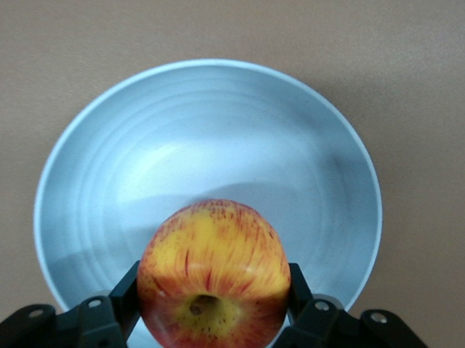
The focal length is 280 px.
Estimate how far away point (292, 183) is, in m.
0.175
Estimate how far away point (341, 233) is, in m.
0.179
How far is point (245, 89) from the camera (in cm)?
15.3
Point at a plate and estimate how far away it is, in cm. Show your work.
Position in the image: (187, 132)
Opposite edges: (38, 185), (378, 184)
Span in the image = sqrt((378 - 38)^2 + (185 - 184)^2) = 340 px
Physical span ≈ 18.5 cm
Distance from the camera = focal length * physical span / span in the image = 280 * 18.5 / 340 = 15.2 cm
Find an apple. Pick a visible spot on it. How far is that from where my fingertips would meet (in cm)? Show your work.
Where the fingertips would meet: at (217, 283), depth ≈ 16.4 cm
Apple: at (213, 273), depth ≈ 10.8 cm
Forward = object depth - fingertip depth = 10.8 - 16.4 = -5.6 cm
Right of the fingertips ≈ 0.2 cm
Down from the fingertips ≈ -2.5 cm
Straight-line distance = sqrt(forward^2 + right^2 + down^2) = sqrt((-5.6)^2 + 0.2^2 + (-2.5)^2) = 6.1 cm
